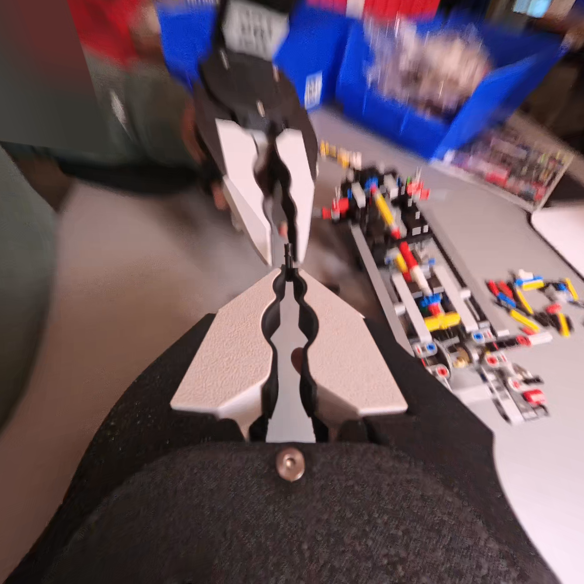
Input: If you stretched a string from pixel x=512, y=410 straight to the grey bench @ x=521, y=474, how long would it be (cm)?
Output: Estimated: 5.2 centimetres.
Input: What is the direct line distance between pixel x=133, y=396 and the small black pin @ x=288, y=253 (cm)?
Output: I get 10.8 centimetres.
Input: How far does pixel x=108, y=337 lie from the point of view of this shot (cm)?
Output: Close to 20.0 centimetres.
